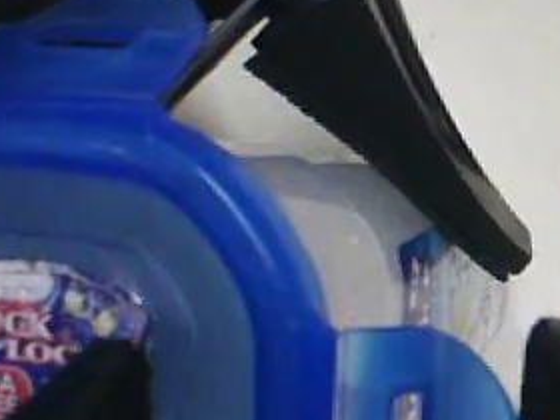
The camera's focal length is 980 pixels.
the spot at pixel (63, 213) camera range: 4.9 inches
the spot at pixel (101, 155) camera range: 4.8 inches
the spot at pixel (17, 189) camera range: 5.0 inches
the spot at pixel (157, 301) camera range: 4.9 inches
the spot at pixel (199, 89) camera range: 13.3 inches
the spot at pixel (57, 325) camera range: 4.9 inches
